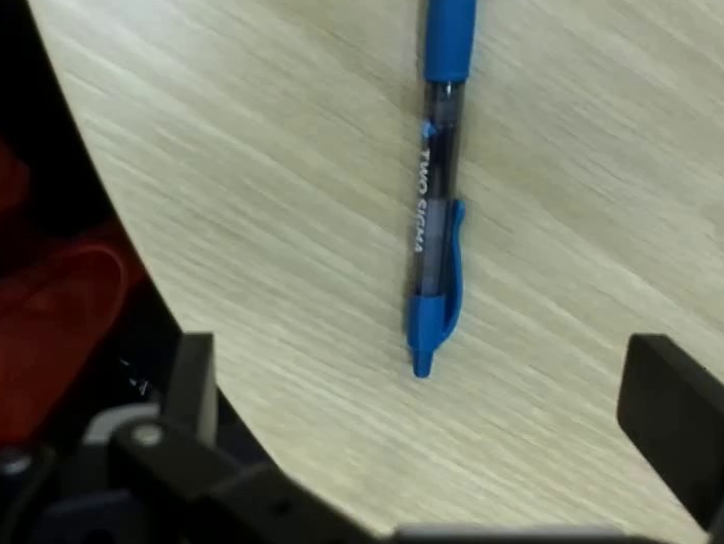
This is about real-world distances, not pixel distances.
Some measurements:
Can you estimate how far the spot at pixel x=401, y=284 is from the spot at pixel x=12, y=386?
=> 152 mm
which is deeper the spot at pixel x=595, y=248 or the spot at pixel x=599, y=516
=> The spot at pixel x=599, y=516
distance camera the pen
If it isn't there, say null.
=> 196 mm
